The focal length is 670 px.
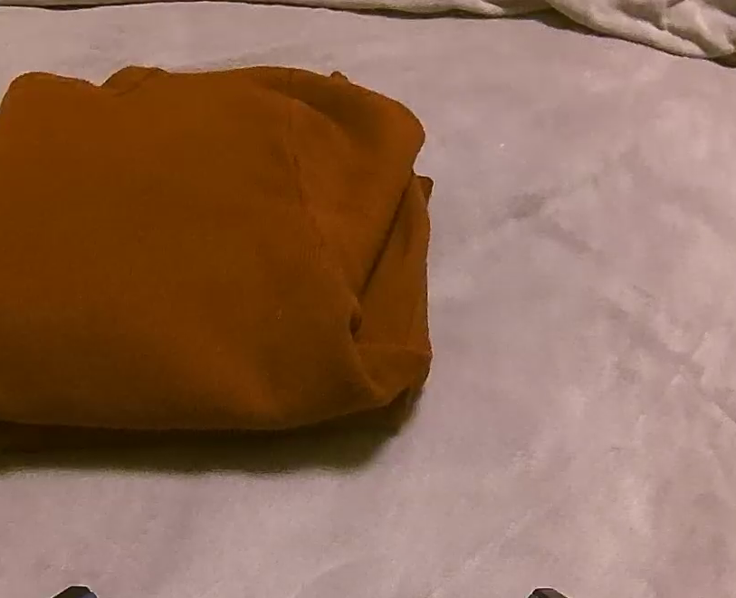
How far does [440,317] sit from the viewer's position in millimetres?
347

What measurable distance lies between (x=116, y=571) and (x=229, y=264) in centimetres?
14.0

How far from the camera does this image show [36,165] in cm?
32.6

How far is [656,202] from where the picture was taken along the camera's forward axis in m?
0.430

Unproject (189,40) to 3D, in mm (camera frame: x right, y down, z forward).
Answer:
(-131, -206, 492)

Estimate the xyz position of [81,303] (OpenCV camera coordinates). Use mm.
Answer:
(-118, -2, 265)

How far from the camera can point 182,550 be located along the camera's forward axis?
252mm

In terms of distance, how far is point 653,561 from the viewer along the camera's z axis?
271 millimetres

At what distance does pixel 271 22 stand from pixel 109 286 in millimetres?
330

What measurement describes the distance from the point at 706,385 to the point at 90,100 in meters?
0.387

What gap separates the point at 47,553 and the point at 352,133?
265 mm

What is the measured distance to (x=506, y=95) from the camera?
0.485 meters

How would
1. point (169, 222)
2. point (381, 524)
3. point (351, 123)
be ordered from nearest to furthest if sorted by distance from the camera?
point (381, 524), point (169, 222), point (351, 123)

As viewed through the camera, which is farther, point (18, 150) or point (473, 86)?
point (473, 86)

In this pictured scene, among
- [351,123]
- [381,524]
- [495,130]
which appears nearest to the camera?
[381,524]

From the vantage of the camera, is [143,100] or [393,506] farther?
[143,100]

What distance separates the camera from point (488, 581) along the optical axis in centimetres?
26.4

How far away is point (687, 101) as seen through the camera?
52.1 cm

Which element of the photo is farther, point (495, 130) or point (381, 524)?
point (495, 130)

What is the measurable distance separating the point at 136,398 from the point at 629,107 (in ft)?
1.409

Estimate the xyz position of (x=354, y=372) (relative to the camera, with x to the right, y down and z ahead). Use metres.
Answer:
(-0.005, 0.029, 0.264)

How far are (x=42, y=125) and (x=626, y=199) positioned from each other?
36.1cm

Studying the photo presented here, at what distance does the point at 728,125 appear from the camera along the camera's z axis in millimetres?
513
